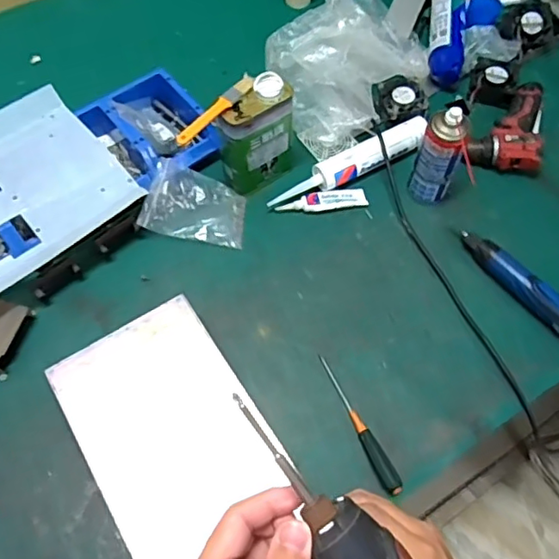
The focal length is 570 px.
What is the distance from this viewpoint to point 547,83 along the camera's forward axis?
1.106 metres

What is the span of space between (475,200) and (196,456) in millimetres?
615

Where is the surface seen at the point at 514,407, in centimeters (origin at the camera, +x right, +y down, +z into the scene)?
(33.2, 18.1, 81.0)

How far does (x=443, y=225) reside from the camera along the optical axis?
94.2 cm

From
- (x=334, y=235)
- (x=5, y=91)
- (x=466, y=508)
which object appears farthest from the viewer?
(x=466, y=508)

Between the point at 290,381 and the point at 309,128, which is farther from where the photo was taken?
the point at 309,128

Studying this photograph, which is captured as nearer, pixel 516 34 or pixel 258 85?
pixel 258 85

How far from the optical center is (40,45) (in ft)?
3.734

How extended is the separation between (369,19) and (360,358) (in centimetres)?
66.1

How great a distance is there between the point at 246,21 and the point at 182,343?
2.489ft

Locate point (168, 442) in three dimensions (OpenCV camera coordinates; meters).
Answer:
(-0.138, 0.202, 0.712)

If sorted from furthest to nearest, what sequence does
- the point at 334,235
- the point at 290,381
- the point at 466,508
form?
1. the point at 466,508
2. the point at 334,235
3. the point at 290,381

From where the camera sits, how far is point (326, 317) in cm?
86.9

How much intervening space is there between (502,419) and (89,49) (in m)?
1.027

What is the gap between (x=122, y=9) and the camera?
3.961 ft

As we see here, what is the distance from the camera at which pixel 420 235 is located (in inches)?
36.47

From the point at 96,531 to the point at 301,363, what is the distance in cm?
34.9

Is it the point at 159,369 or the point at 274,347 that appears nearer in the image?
the point at 159,369

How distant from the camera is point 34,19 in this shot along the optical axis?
116.5 centimetres

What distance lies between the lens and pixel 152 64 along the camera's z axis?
1161mm

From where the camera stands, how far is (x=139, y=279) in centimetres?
90.4

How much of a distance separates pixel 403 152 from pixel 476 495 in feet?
3.034

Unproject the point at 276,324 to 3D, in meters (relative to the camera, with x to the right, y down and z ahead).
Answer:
(-0.005, 0.068, 0.862)
